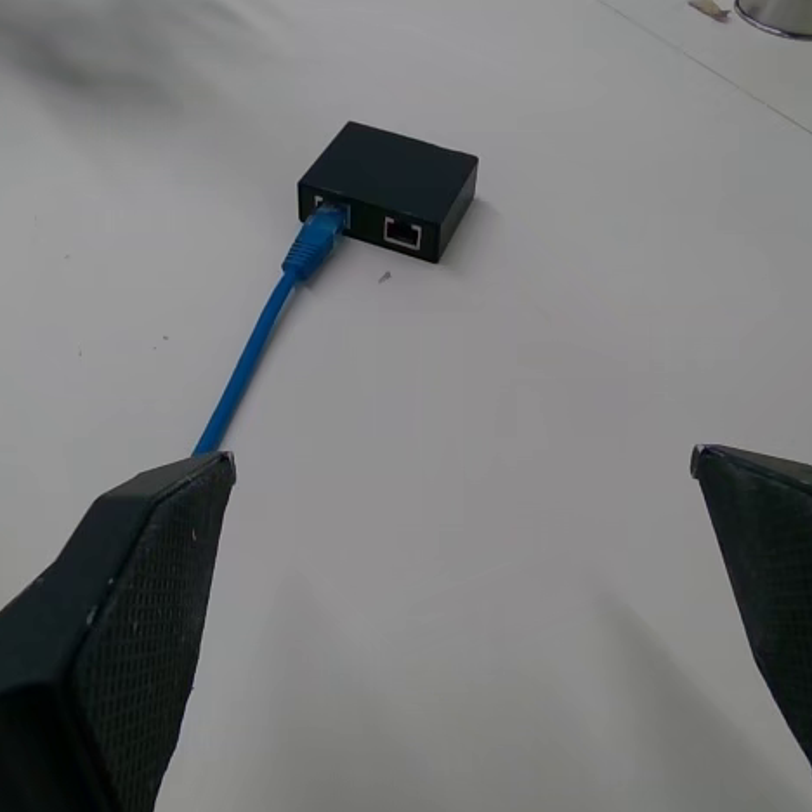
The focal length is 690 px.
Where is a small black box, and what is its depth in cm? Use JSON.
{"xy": [403, 191], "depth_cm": 24.0}
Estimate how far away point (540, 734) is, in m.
0.136
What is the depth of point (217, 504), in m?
0.098
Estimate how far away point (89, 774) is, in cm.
6.0
